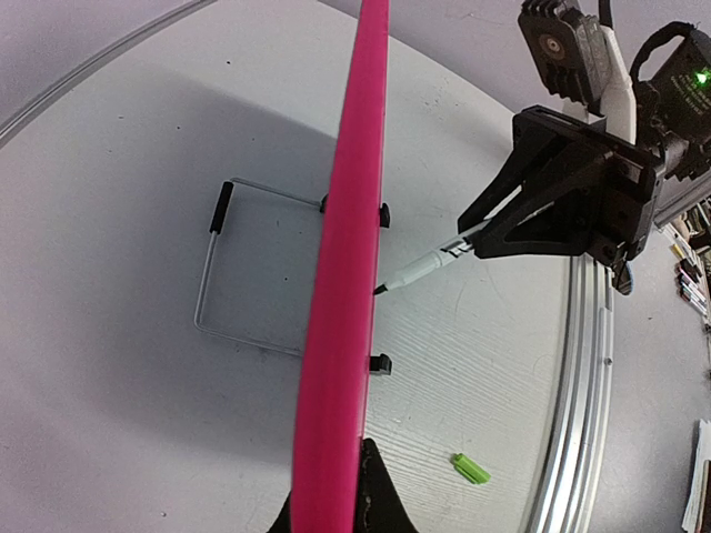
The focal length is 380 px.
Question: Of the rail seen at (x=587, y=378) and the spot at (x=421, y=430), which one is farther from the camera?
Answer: The rail seen at (x=587, y=378)

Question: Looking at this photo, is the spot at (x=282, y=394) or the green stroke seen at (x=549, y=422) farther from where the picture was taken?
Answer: This image doesn't seem to have a green stroke in it.

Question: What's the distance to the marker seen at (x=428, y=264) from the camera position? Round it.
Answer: Approx. 18 cm

